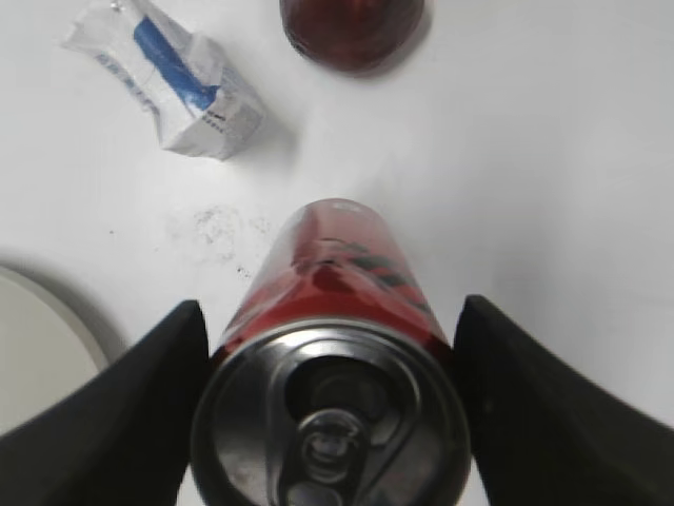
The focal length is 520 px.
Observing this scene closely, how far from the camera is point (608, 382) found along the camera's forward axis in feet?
1.099

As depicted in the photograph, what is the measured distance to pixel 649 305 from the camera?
32.8 cm

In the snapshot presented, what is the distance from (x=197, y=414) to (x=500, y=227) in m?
0.259

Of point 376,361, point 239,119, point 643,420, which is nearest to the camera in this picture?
point 643,420

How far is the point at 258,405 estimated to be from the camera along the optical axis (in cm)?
9.7

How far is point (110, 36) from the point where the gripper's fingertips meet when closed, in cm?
16.1

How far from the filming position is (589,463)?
0.063 m

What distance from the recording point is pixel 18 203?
12.51 inches

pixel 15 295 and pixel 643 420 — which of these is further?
pixel 15 295

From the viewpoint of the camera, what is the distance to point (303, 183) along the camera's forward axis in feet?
1.040

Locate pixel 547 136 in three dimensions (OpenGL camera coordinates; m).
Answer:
(0.125, 0.059, -0.313)

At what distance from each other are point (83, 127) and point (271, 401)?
0.273 metres

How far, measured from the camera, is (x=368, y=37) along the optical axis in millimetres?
252

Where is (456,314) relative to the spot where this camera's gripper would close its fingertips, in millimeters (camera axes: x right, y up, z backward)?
(76, -26, -208)

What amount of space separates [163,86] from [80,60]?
13.4 cm

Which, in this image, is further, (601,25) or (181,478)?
(601,25)

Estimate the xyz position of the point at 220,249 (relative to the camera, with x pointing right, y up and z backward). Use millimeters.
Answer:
(-74, -10, -322)

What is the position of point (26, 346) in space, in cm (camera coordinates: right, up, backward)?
(-19.5, -7.0, -32.5)

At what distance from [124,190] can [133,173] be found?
0.012 m

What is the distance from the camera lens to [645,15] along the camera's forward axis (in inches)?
11.91

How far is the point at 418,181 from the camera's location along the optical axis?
31.7cm

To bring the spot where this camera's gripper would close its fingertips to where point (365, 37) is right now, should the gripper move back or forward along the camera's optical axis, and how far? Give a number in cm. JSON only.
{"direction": "forward", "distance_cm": 13.1}

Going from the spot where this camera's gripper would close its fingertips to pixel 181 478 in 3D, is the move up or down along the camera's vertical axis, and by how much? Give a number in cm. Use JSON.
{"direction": "down", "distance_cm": 2.1}

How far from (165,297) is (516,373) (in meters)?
0.277

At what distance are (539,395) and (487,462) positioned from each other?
0.030m

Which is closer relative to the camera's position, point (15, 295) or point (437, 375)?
point (437, 375)

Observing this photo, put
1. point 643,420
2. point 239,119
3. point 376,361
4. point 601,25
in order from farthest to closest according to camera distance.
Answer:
point 601,25, point 239,119, point 376,361, point 643,420
